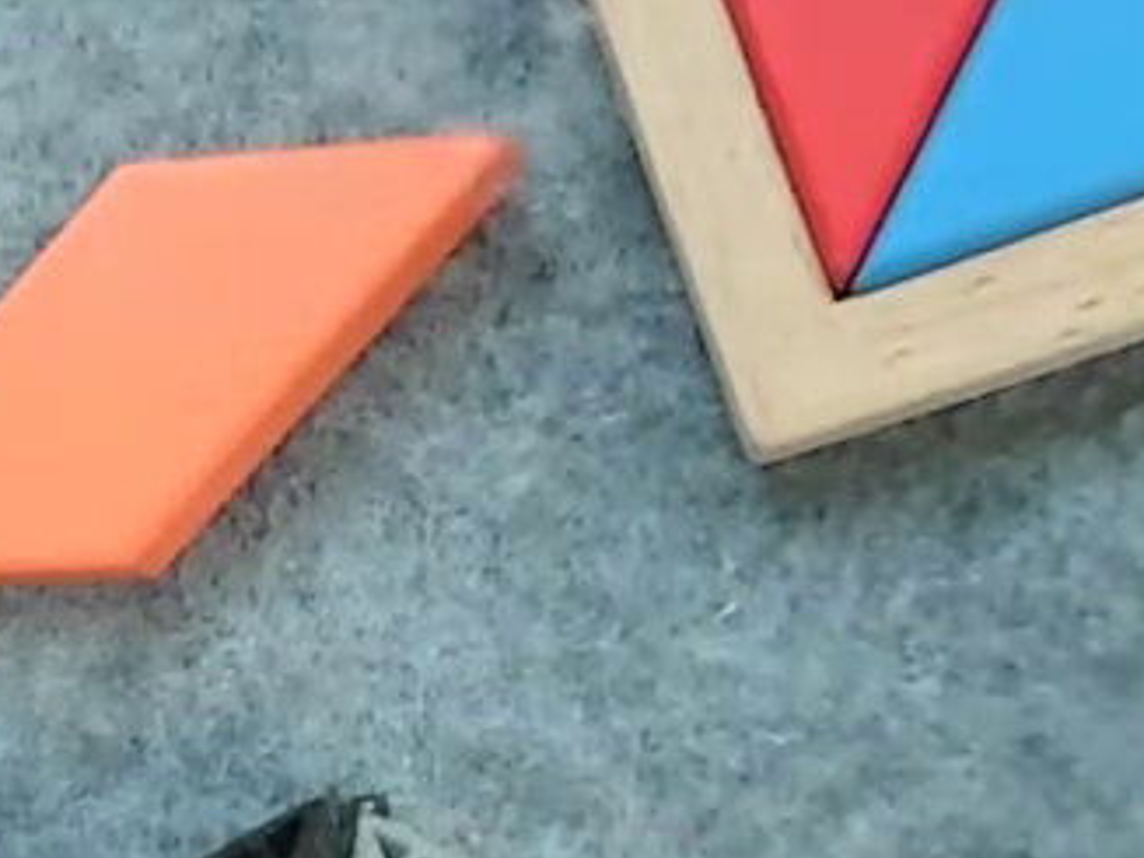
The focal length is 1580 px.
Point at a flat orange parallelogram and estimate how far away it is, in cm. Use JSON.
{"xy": [138, 362], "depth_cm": 13.2}
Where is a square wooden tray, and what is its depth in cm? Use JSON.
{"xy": [676, 89], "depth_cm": 12.6}
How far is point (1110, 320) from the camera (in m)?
0.119
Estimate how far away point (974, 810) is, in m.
0.126
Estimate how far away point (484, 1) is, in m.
0.139
